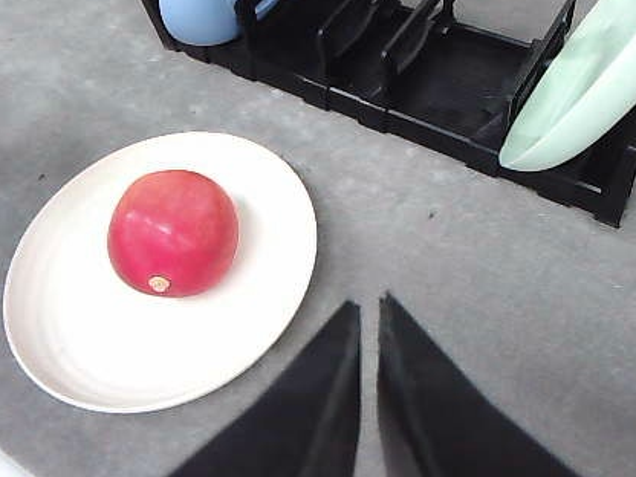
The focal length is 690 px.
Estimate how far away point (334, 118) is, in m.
0.535
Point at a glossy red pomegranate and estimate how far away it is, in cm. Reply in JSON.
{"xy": [173, 237], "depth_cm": 40.9}
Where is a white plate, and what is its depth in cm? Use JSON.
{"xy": [107, 347], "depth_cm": 43.0}
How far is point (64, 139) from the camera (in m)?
0.554
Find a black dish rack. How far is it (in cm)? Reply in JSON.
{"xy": [434, 80], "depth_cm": 53.8}
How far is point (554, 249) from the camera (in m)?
0.443
